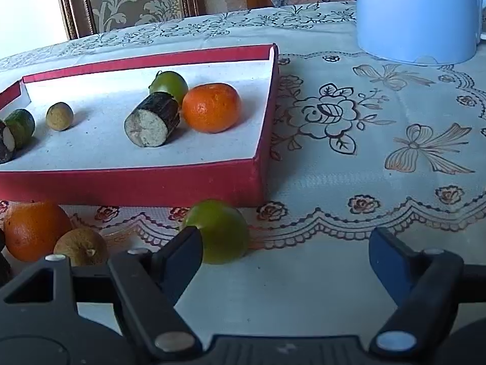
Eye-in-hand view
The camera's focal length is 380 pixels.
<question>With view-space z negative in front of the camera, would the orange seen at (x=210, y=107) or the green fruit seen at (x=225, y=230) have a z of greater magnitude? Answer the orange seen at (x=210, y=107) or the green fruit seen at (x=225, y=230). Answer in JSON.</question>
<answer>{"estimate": "the orange"}</answer>
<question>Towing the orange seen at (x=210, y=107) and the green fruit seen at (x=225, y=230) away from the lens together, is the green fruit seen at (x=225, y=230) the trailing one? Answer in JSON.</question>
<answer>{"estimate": "yes"}</answer>
